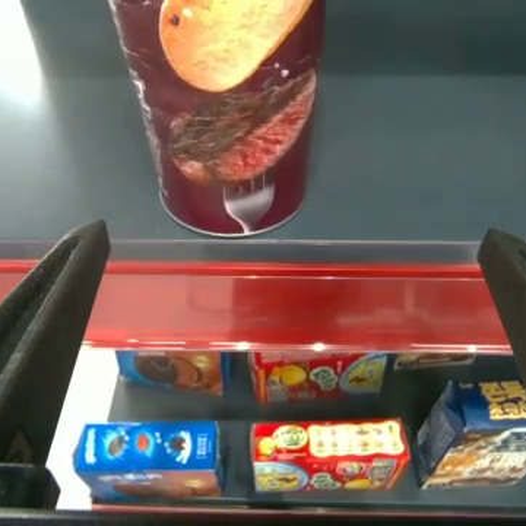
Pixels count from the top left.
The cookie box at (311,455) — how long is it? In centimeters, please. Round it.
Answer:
approximately 13 centimeters
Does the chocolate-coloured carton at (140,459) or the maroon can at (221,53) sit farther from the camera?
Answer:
the chocolate-coloured carton
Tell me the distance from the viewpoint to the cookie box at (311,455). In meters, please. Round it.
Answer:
approximately 0.41 meters
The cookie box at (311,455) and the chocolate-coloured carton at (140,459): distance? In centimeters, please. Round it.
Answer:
approximately 14 centimeters
